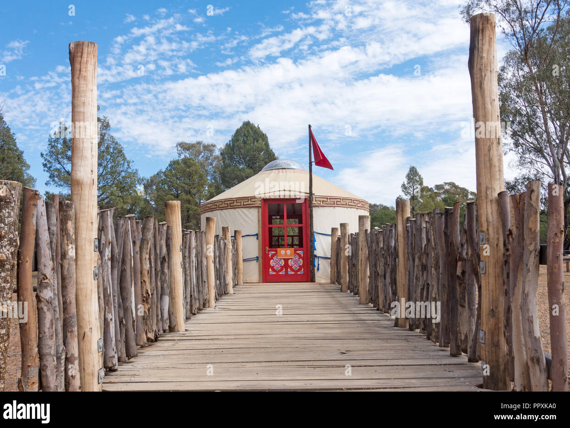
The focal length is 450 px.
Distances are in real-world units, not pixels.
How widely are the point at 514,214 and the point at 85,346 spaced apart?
7.80 feet

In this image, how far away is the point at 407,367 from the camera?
2.91m

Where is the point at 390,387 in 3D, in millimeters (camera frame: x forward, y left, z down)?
(2513, -590, 972)

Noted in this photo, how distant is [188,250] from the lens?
5141mm

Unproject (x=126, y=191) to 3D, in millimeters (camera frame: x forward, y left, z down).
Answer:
(16101, 5756, -812)

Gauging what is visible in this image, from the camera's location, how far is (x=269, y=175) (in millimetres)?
11555

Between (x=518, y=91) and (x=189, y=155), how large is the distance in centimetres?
1939

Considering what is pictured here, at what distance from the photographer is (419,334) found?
13.1 ft

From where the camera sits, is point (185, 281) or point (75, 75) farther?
point (185, 281)

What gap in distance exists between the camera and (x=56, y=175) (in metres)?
15.3

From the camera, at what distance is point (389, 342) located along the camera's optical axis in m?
3.66

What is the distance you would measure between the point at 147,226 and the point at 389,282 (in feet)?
8.61

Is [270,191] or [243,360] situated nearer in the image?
[243,360]

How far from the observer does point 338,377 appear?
2.71 meters

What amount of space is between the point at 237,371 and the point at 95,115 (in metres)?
1.79

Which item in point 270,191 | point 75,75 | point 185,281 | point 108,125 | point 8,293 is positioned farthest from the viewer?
point 108,125

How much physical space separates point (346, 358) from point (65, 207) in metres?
2.10

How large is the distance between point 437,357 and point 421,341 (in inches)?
19.7

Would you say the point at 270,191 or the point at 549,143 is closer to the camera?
the point at 270,191

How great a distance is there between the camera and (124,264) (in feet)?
10.8

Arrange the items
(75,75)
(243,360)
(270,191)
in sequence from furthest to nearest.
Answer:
(270,191) → (243,360) → (75,75)

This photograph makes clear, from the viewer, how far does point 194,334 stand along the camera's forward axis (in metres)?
4.24

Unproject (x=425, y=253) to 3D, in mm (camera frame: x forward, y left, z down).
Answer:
(3829, -1202, 341)
